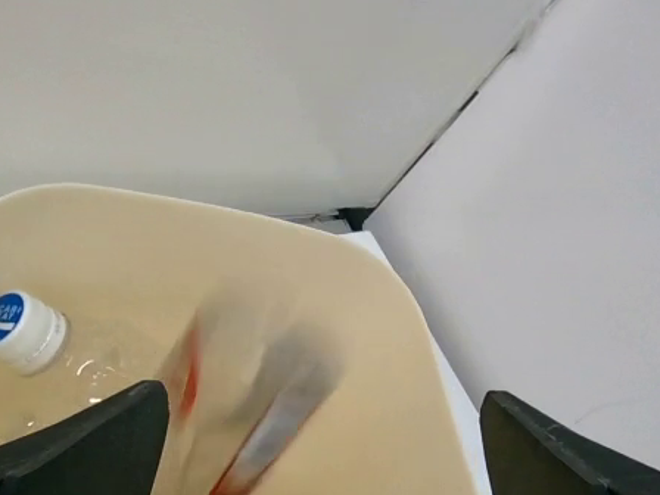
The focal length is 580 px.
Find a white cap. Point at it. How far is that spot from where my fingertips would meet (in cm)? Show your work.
Where the fingertips would meet: at (321, 400), depth ≈ 14.9 cm
White cap: at (18, 329), depth ≈ 22.9 cm
Ahead = object depth - fingertip depth = 22.9 - 14.9 = 8.0 cm
Right of the fingertips ≈ -12.4 cm
Down from the fingertips ≈ -1.9 cm
Distance = sqrt(ahead^2 + right^2 + down^2) = sqrt(8.0^2 + (-12.4)^2 + (-1.9)^2) = 14.9 cm
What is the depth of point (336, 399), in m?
0.322
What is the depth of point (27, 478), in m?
0.086
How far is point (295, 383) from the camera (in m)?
0.343
